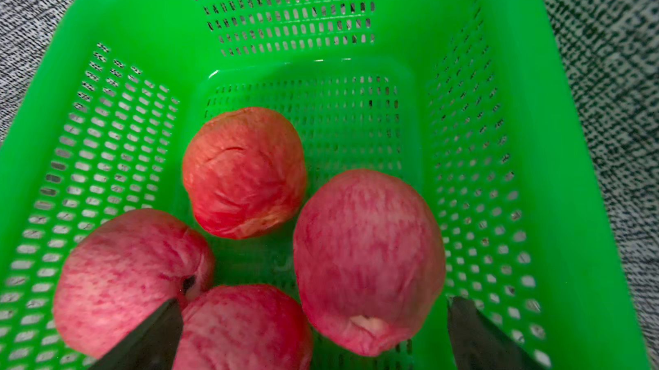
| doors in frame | no |
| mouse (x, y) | no mouse in view |
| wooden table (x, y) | not in this picture |
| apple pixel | <366, 258> |
